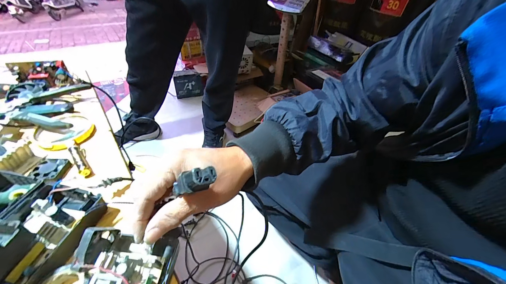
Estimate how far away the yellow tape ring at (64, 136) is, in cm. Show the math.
Edges: (32, 143), (94, 123)
True size ≈ 11.6 cm
Size in pixels = sqrt((94 - 32)^2 + (143 - 123)^2) = 65 px
Focal length ≈ 210 px
Depth = focal length * true size / size in pixels = 210 * 11.6 / 65 = 37.5 cm
